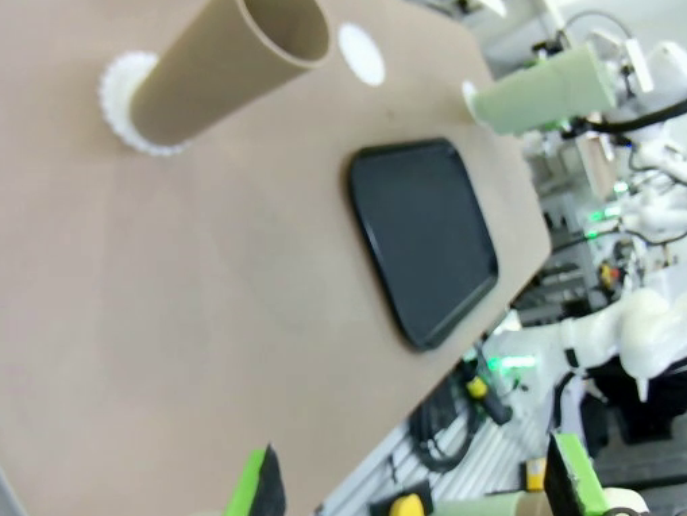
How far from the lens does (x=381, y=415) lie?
547 mm

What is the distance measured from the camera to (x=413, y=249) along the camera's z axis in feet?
2.106

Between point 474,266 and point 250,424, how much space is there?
47.1 centimetres

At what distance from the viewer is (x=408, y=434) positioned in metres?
0.767

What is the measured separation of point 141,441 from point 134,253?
0.146 metres

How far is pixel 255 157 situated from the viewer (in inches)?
19.92

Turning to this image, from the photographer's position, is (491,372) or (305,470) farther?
(491,372)

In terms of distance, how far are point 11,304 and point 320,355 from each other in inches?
12.19

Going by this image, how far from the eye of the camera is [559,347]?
991 millimetres

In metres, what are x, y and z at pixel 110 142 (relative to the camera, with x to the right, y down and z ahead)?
(-0.195, -0.098, 0.371)

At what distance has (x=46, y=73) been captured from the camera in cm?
32.7

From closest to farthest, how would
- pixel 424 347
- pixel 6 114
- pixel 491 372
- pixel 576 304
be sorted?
1. pixel 6 114
2. pixel 424 347
3. pixel 491 372
4. pixel 576 304

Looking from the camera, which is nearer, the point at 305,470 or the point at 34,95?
the point at 34,95

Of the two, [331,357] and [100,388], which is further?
[331,357]

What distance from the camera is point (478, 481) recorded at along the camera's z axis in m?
0.896

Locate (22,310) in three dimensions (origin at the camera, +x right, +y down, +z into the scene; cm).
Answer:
(-21.3, 3.1, 27.6)

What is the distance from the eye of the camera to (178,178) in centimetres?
43.3

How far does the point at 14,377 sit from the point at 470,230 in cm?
68.2

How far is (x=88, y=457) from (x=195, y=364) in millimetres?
128

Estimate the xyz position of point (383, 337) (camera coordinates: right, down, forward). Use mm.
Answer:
(50, 99, 606)

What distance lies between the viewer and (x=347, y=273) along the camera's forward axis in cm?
58.3

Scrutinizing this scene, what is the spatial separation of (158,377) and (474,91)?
884mm

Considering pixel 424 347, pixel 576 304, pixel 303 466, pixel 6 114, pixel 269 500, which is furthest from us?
pixel 576 304
